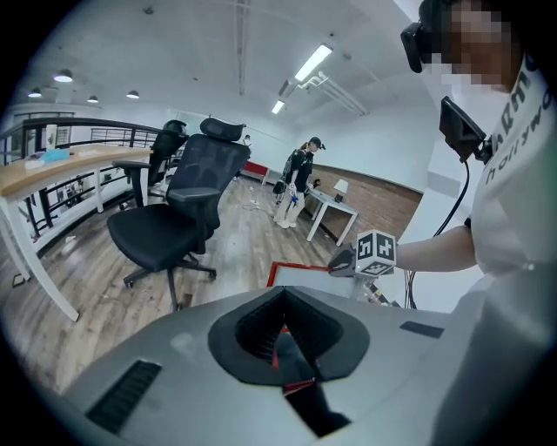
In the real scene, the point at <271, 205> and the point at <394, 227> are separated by 2.6 metres, point to point.
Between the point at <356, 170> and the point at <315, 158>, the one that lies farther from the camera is the point at <315, 158>.
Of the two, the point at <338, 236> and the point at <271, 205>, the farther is the point at <271, 205>.
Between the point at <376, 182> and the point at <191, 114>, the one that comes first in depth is the point at <376, 182>.
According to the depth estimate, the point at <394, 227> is 1.6 metres from the camera.
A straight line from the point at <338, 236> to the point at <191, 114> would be 6.7 metres long.
